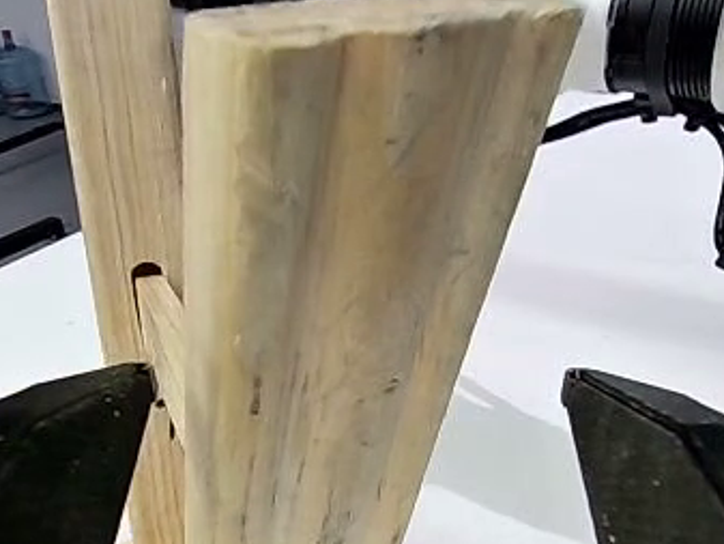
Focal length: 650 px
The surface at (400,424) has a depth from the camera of 10 cm.
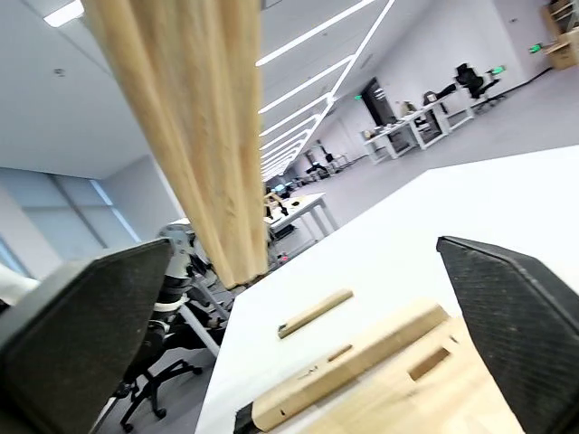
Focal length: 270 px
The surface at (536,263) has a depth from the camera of 6 cm.
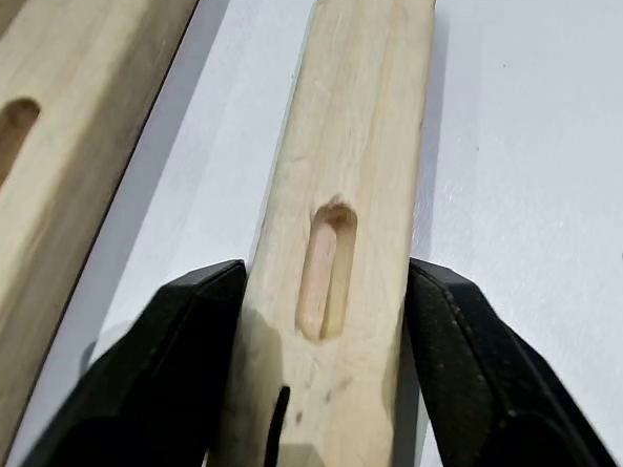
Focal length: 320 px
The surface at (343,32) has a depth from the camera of 11 cm.
